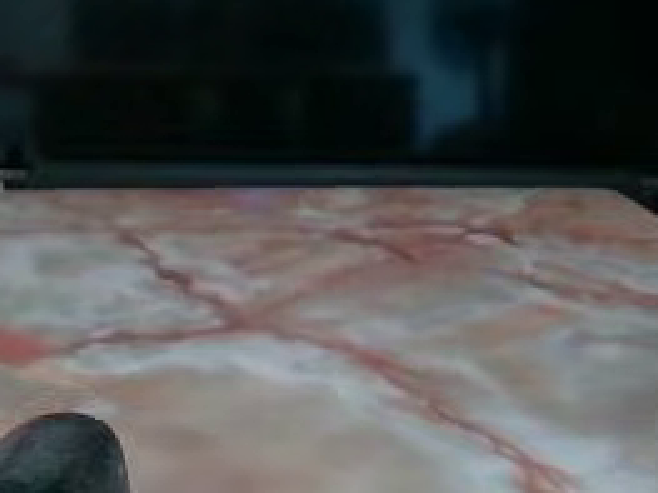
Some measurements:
Does the point at column 376, row 331 sit beyond the 30 in mark from the camera?
1) No 2) Yes
1
Is the camera closer to the point at column 539, row 376 than to the point at column 23, row 203?
1) Yes 2) No
1
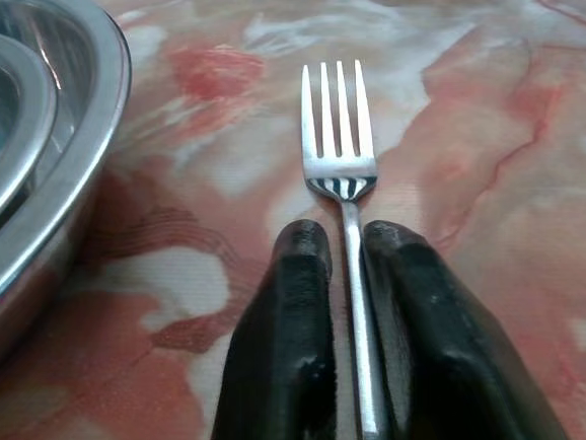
Does the fork located at column 340, row 169 sit beyond the 7 in mark from the camera?
1) No 2) Yes
1
